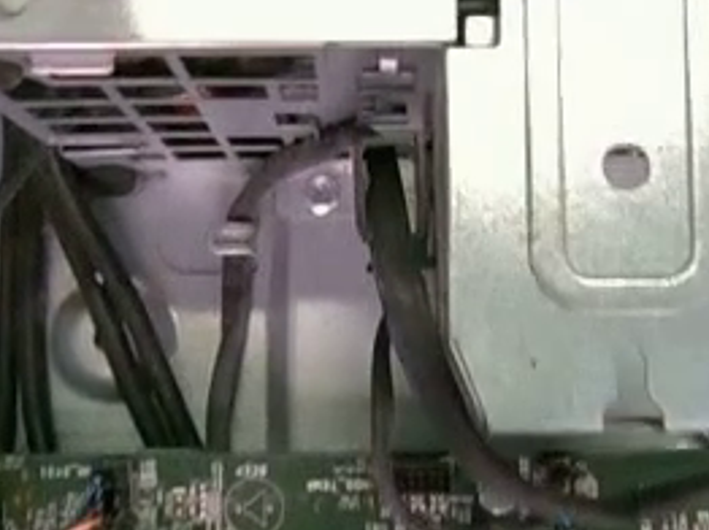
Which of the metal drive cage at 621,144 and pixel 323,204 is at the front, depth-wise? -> metal drive cage at 621,144
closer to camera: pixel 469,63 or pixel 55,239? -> pixel 469,63
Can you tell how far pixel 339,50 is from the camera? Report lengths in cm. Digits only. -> 15.3
